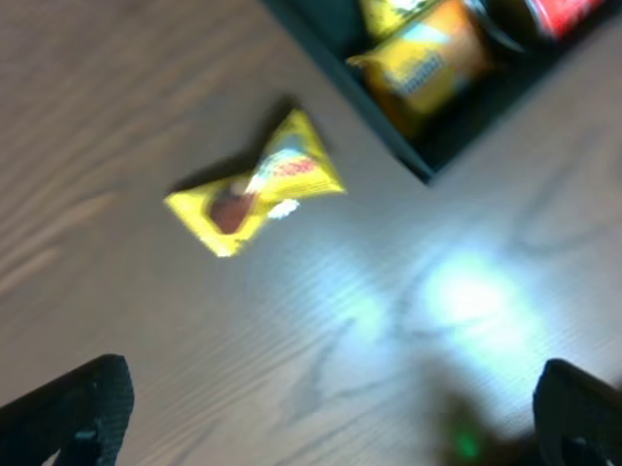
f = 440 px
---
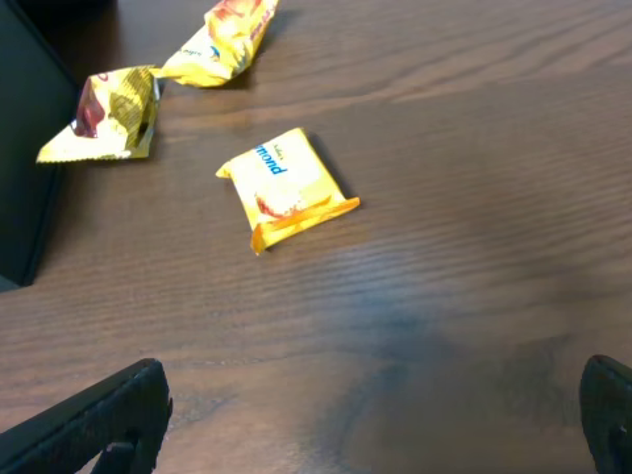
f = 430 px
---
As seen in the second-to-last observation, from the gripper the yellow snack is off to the right.
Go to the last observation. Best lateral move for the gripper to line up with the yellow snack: left.
